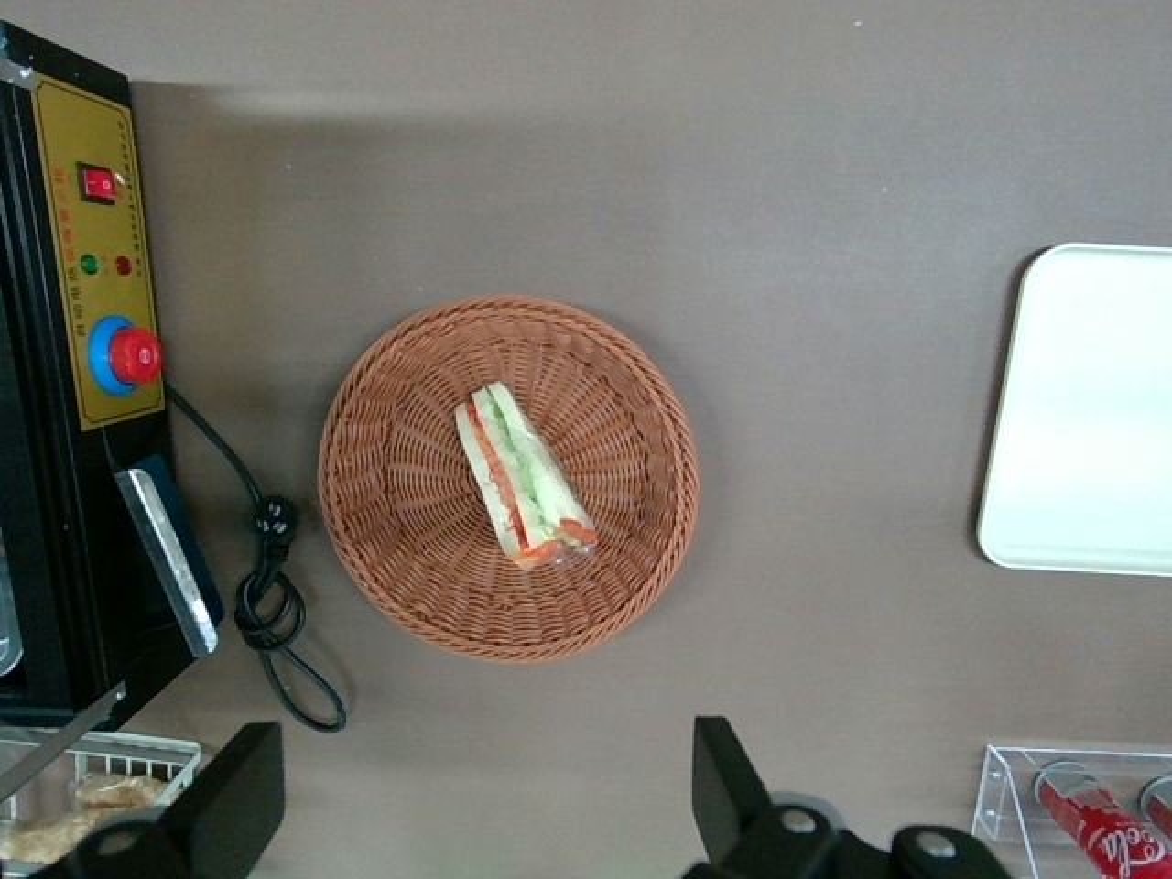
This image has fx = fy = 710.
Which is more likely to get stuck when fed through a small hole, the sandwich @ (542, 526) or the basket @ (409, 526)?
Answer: the basket
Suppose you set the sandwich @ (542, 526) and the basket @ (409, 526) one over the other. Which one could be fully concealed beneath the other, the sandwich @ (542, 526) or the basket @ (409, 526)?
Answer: the sandwich
